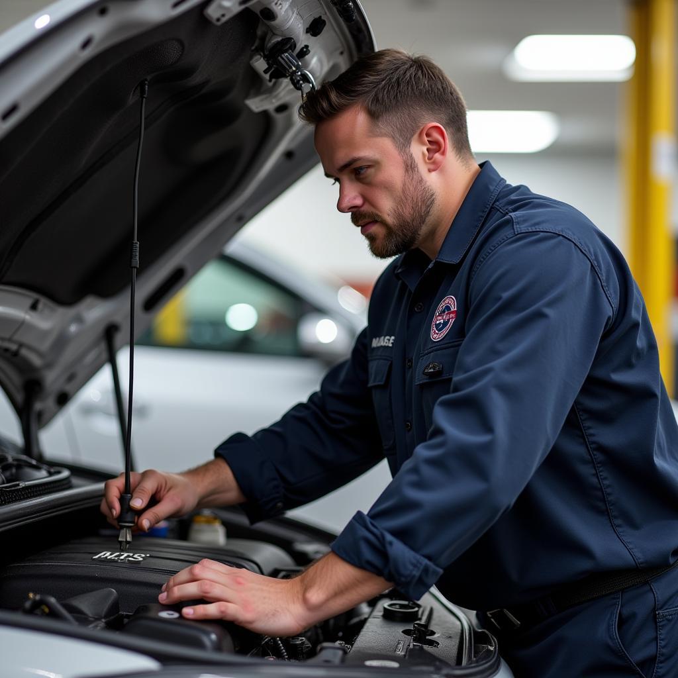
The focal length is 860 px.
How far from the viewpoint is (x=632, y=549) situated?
51.4 inches

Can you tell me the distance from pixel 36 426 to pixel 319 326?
1549 mm

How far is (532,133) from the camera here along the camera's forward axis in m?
10.0

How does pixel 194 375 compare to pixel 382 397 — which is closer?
pixel 382 397

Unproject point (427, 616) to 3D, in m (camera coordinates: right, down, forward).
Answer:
(0.16, 0.52, 1.60)

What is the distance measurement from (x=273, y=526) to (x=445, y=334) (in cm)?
104

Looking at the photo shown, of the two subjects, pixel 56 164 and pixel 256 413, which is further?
pixel 256 413

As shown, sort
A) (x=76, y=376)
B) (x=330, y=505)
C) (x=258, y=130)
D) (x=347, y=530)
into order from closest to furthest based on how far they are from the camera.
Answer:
(x=347, y=530) < (x=258, y=130) < (x=76, y=376) < (x=330, y=505)

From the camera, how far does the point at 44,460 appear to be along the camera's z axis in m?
2.12

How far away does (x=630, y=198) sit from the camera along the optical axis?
17.3 ft

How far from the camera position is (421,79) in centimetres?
153

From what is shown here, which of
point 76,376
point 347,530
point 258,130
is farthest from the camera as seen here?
point 76,376

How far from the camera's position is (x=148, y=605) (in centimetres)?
123

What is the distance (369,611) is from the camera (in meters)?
1.74

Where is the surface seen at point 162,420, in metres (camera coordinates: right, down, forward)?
(-0.71, 0.33, 3.47)

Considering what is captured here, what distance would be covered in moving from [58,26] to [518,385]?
29.7 inches

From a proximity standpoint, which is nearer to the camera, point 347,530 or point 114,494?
point 347,530

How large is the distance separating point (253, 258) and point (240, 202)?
1605 mm

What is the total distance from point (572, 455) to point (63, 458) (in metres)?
2.75

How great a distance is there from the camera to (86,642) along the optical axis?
1.02m

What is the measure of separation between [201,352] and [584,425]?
2653 mm

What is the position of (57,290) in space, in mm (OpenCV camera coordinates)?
(-633, -108, 1929)

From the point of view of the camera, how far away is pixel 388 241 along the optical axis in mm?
1513
